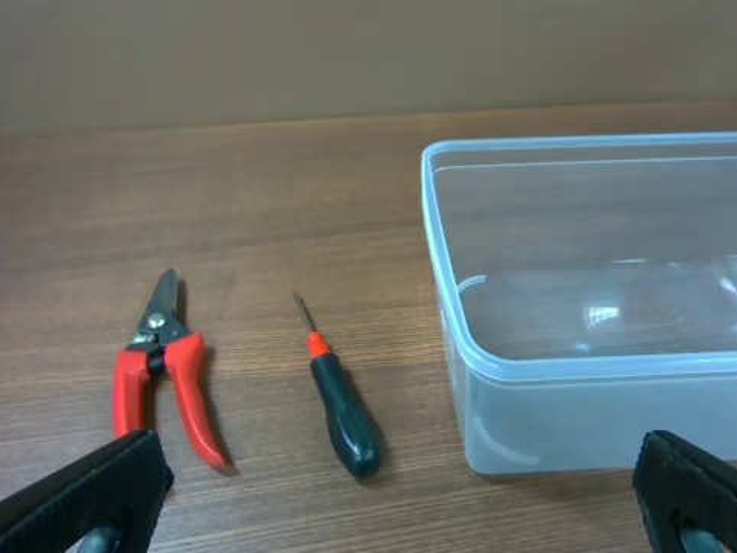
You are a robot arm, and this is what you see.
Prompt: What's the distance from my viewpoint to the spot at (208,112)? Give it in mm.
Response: The distance between the camera and the spot at (208,112) comes out to 583mm.

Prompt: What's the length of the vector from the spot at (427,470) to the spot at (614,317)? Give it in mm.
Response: As the crow flies, the spot at (427,470) to the spot at (614,317) is 169mm.

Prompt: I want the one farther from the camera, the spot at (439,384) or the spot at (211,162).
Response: Looking at the spot at (439,384) and the spot at (211,162), the one further back is the spot at (211,162).

